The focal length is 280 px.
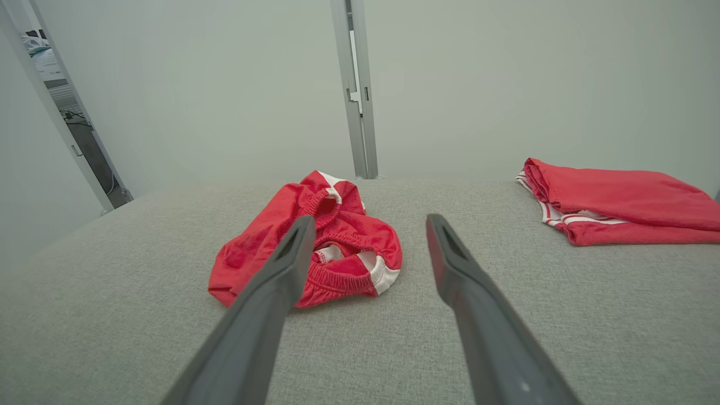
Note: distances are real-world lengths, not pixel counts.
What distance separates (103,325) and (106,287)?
0.07m

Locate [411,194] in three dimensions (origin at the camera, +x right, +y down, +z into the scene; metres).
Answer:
(0.085, -0.012, 0.449)

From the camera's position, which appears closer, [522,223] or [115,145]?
[522,223]

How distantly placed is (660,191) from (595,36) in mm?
471

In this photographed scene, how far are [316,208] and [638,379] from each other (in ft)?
0.97

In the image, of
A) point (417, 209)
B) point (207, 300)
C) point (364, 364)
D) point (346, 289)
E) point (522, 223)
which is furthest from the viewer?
point (417, 209)

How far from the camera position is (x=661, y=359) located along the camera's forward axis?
186 millimetres

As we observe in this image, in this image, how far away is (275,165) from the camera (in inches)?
37.40

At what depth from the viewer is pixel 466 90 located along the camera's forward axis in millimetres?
710

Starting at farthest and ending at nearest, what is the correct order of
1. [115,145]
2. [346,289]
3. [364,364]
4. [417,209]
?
[115,145], [417,209], [346,289], [364,364]

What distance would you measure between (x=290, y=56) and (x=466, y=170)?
596 millimetres

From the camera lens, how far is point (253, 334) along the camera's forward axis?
6.3cm

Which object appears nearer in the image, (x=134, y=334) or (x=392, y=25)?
(x=134, y=334)

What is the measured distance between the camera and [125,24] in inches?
32.46

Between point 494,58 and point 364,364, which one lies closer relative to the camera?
point 364,364

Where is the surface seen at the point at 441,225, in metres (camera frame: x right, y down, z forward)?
(0.029, 0.008, 0.099)

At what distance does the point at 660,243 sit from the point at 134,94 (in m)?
1.35

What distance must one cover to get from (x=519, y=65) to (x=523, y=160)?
24.7 cm

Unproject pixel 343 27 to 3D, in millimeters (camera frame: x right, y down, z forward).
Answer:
(-39, -448, 705)

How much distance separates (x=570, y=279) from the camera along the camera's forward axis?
256mm

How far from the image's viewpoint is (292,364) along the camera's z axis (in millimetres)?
223

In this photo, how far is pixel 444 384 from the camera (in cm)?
19.6

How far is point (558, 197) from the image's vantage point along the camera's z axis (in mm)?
351
